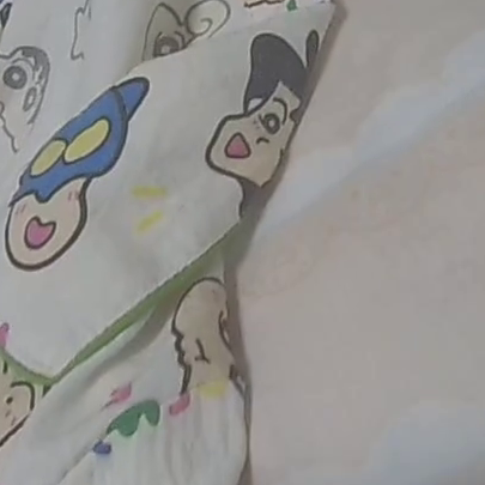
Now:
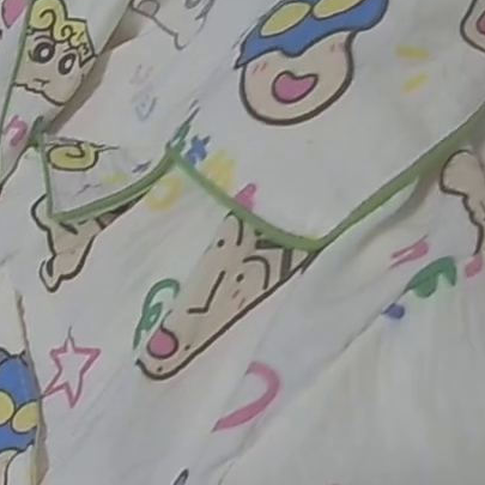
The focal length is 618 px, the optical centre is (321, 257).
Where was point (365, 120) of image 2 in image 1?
[93, 265]
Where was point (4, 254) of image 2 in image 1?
out of view
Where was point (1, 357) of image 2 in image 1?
out of view
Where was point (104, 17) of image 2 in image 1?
out of view
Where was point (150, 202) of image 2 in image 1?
out of view
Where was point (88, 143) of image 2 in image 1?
out of view
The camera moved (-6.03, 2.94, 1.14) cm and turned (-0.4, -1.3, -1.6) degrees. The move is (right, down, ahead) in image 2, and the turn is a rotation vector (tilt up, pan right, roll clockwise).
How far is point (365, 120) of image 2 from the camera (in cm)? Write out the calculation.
Match in image 1: (93, 265)
Lens distortion: too large to triangulate
Depth: about 13.3 cm
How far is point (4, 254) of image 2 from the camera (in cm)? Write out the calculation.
Match in image 1: out of view, so can't triangulate
Depth: about 20.0 cm
